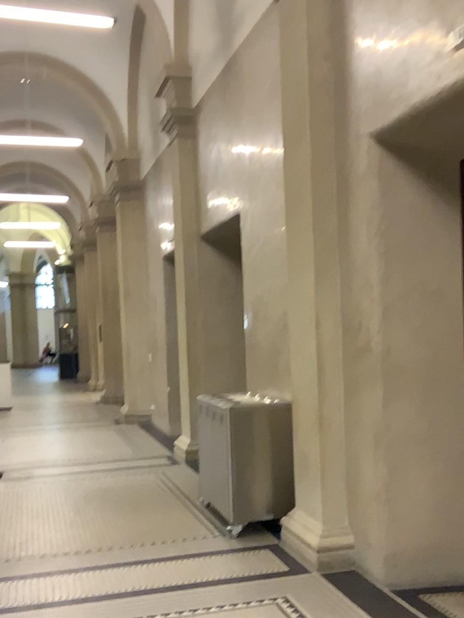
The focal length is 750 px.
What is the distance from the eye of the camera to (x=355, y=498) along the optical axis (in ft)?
15.2

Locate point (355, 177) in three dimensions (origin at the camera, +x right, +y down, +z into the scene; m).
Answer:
(0.76, -0.81, 4.62)

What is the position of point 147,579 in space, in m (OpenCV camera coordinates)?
(-0.53, 1.70, 4.67)

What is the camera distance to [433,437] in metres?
4.53

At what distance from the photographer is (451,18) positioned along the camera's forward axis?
11.8ft

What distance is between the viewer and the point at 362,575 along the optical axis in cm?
459

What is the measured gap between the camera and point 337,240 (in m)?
4.91

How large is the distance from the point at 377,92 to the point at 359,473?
89.0 inches

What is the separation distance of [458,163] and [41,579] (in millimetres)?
3611

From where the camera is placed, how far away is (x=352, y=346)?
464cm

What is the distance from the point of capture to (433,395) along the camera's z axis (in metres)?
4.54

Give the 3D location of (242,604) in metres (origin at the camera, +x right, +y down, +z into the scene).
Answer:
(0.06, 1.70, 4.26)

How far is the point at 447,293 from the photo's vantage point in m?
4.56

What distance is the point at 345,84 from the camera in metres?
4.86
